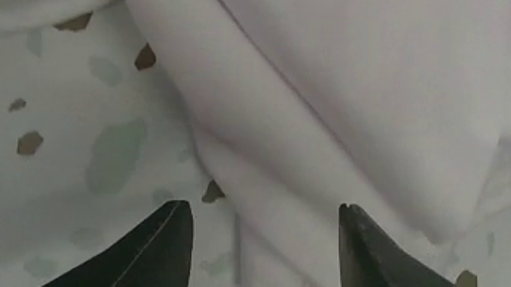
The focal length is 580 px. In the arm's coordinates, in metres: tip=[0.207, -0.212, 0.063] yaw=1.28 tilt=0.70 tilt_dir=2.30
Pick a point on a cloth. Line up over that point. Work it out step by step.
Cloth: pixel (349, 18)
Spot straight below the gripper: (211, 158)
Offset right in the image ~ 0.032 m
Offset up in the image ~ 0.048 m
Image right, in the arm's axes = (cos(yaw), sin(yaw)) = (cos(1.28), sin(1.28)) = (0.287, 0.958)
Image up, in the arm's axes = (-sin(yaw), cos(yaw)) = (-0.958, 0.287)
Move = offset right * image right + offset up * image up = 0.032 * (0.287, 0.958) + 0.048 * (-0.958, 0.287) = (-0.037, 0.044) m
New position = tip + move = (0.207, -0.212) + (-0.037, 0.044) = (0.170, -0.168) m
Distance to move = sqrt((-0.037)**2 + 0.044**2) = 0.057 m
Lined up before moving (within 0.02 m)? 0.057 >= 0.02, so no
